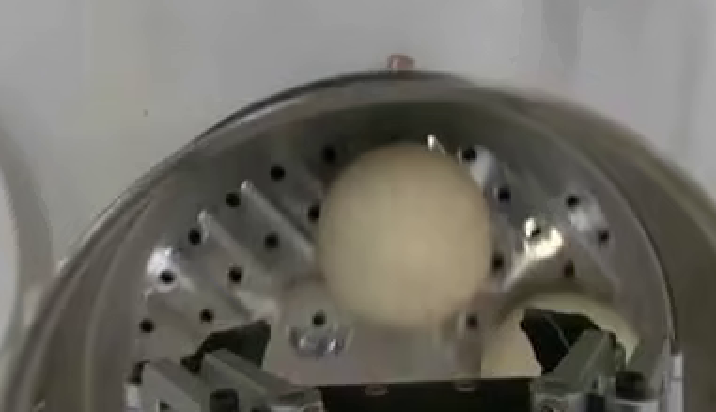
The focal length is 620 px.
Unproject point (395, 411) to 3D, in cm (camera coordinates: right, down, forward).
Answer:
(0.9, 5.0, 15.4)

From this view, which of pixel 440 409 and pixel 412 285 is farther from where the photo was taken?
pixel 412 285

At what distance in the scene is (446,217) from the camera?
240 millimetres

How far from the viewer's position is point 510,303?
0.285 metres

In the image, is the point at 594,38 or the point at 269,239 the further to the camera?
the point at 594,38

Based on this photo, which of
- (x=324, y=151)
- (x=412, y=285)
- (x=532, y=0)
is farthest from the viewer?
(x=532, y=0)

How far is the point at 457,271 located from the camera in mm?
241

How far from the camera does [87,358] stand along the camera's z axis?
26.0 cm

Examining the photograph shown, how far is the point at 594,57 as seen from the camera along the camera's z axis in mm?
409

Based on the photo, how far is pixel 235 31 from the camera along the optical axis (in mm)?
397

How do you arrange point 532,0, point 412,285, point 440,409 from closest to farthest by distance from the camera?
point 440,409 < point 412,285 < point 532,0

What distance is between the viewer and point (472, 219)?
0.245 metres

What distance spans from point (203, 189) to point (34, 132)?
202 mm

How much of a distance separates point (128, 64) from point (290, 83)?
0.104 metres

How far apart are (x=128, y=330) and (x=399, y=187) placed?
0.462ft

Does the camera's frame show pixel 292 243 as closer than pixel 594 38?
Yes

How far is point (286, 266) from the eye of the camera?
0.281 m

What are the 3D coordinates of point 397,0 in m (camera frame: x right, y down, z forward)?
(0.026, -0.132, 0.395)

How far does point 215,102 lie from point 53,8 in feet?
0.372

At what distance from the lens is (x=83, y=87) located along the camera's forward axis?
396mm

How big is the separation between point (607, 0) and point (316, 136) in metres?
0.257

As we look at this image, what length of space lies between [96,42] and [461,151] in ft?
0.840

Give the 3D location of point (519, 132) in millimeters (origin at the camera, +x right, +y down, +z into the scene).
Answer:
(68, -31, 259)
